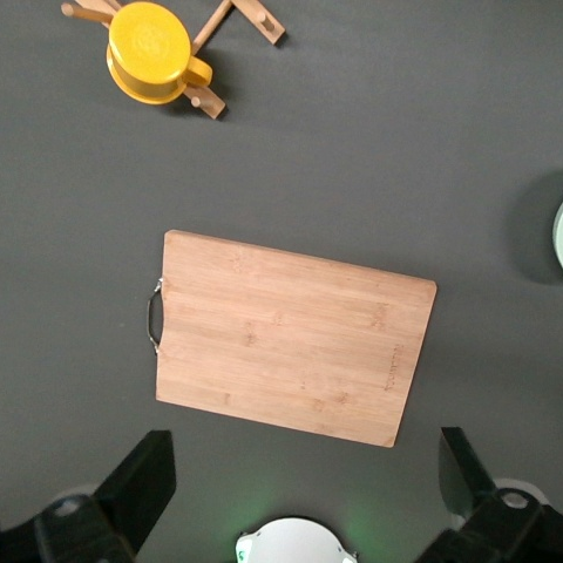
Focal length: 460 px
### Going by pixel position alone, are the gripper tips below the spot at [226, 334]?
Yes.

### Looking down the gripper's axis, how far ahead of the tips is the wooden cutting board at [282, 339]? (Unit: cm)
41.1 cm ahead.

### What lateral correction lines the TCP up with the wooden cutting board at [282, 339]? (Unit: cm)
It comes to 6.0 cm left.

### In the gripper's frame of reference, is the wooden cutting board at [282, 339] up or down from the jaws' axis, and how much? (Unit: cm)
Shift 4.1 cm down.

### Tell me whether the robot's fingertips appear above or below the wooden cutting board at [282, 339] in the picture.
In the picture, the robot's fingertips are below the wooden cutting board at [282, 339].

